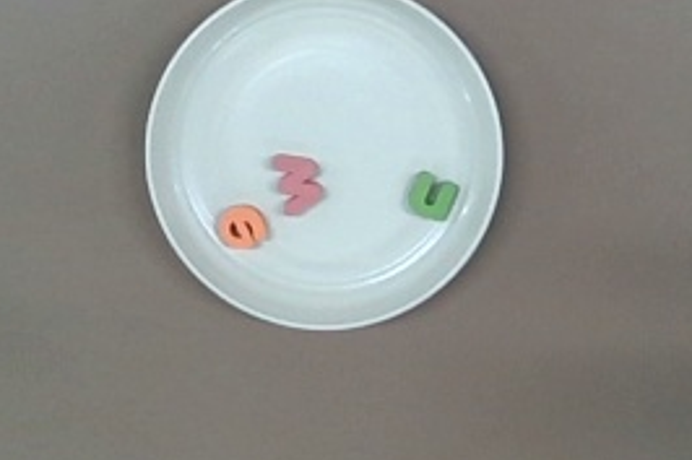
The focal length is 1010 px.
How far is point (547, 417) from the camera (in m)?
0.61
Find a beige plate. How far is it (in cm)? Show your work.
Location: (334, 71)
Edge pixels: (144, 154), (503, 154)
Apparent span = 503 - 144 = 359 px
Physical span: about 20.0 cm
Depth = focal length * physical span / apparent span = 1010 * 20.0 / 359 = 56.3 cm
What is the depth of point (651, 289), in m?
0.60
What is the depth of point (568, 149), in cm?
58.5
